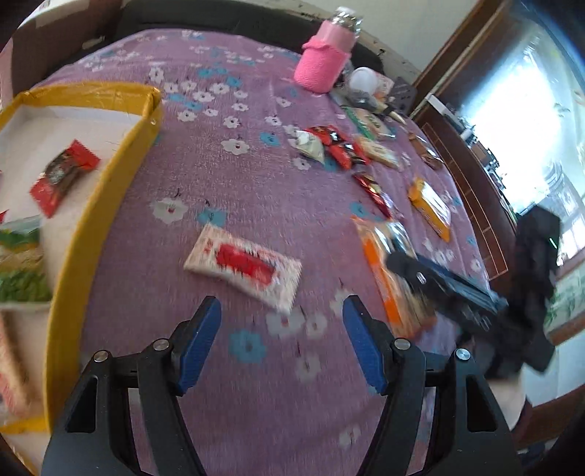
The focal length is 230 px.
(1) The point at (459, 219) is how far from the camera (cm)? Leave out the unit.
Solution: 33.8
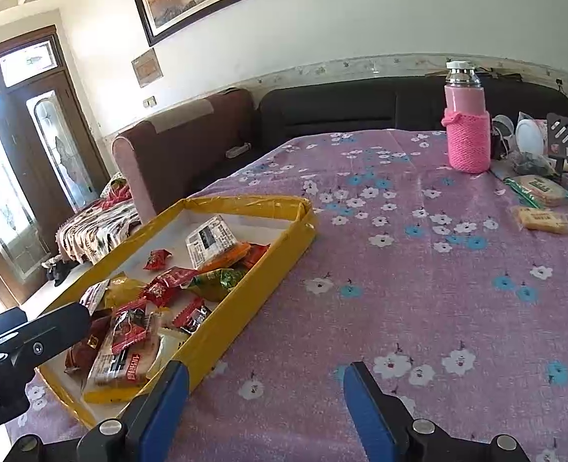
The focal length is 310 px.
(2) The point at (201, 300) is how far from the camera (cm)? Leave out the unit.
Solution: 27.9
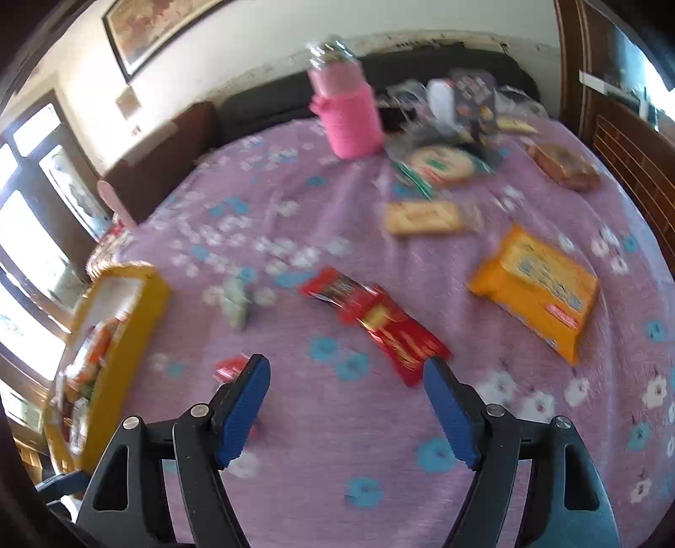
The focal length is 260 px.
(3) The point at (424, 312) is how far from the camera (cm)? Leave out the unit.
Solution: 18.4
